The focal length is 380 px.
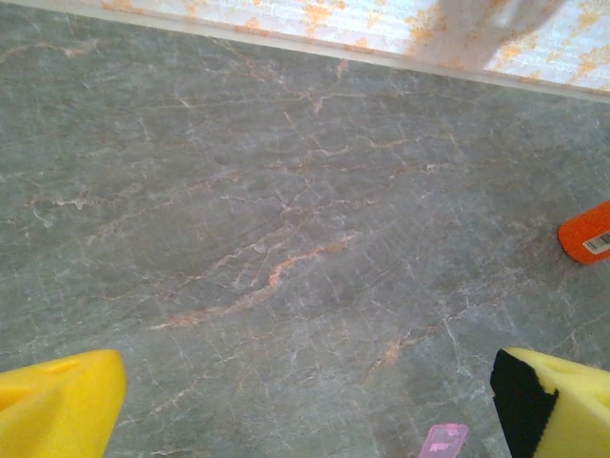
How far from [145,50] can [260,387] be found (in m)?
0.341

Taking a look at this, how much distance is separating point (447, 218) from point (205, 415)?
11.32 inches

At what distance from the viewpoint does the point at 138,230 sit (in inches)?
11.58

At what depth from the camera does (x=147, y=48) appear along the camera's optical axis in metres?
0.380

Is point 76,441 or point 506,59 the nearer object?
point 76,441

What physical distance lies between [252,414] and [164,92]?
0.975ft

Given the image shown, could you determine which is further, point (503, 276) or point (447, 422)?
point (503, 276)

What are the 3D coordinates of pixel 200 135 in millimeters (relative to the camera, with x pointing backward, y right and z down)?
(-349, -93, -88)

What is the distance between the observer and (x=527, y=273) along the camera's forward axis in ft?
1.245

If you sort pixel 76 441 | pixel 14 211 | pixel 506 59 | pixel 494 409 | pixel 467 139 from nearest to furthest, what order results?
pixel 76 441 < pixel 14 211 < pixel 494 409 < pixel 467 139 < pixel 506 59

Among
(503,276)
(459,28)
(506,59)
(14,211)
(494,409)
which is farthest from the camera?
(506,59)

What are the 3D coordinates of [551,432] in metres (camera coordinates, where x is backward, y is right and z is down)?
(-0.070, 0.048, 0.038)

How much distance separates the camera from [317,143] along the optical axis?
383mm

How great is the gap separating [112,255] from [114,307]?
0.041 meters

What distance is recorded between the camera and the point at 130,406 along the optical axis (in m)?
0.242

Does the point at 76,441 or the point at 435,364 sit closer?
the point at 76,441

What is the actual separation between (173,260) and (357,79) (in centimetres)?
30.3

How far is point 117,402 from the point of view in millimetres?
90

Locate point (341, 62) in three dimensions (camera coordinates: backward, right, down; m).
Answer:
(-0.450, 0.050, -0.202)

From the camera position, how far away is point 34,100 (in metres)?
0.320

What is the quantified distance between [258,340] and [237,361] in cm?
2.1

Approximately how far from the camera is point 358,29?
18.40 inches

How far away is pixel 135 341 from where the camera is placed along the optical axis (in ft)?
0.850
